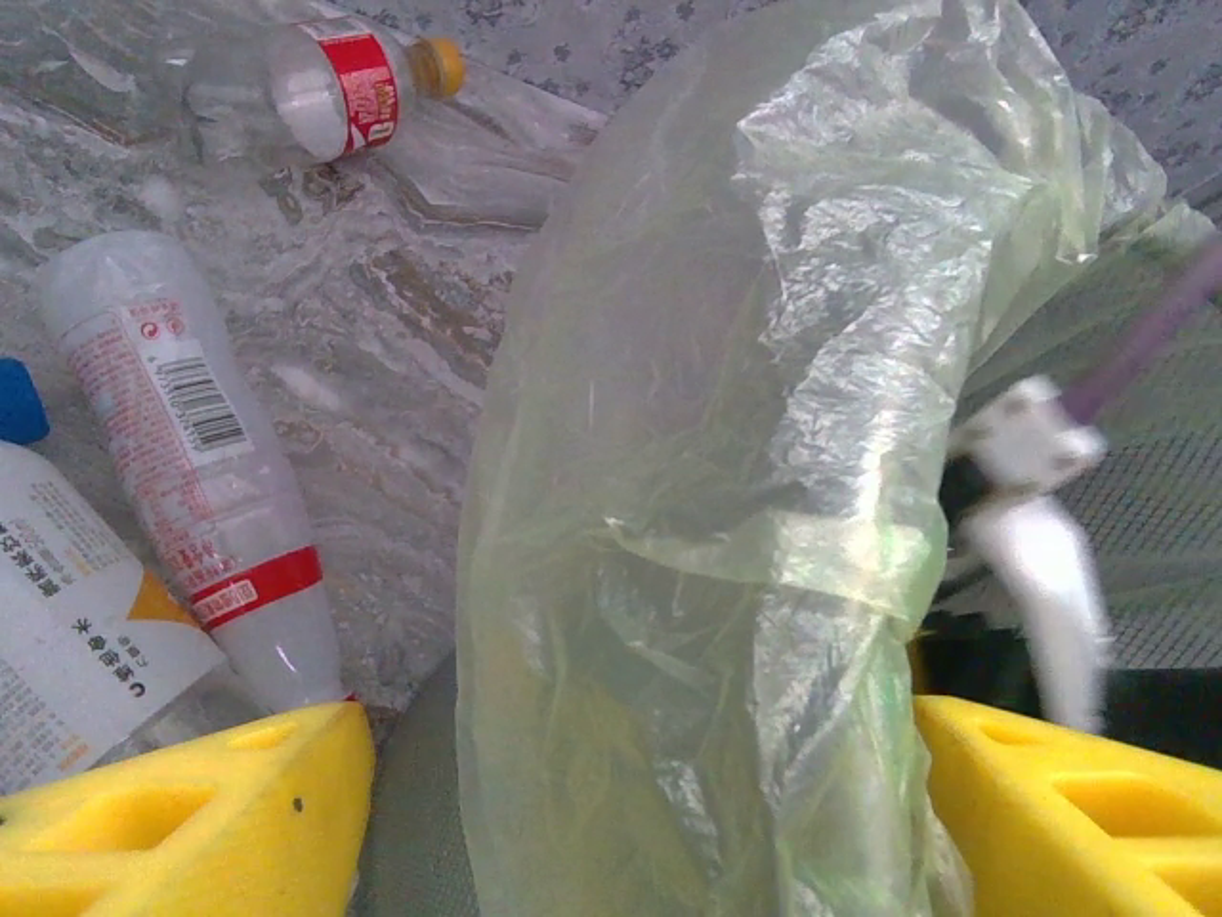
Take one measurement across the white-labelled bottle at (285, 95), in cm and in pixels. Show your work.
Real size ≈ 14.4 cm
Opposite edges: (183, 110), (463, 70)
Apparent size = √((463 − 183)² + (110 − 70)²) = 283 px
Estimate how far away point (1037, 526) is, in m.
0.165
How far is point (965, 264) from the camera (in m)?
0.083
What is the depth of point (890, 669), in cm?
6.5
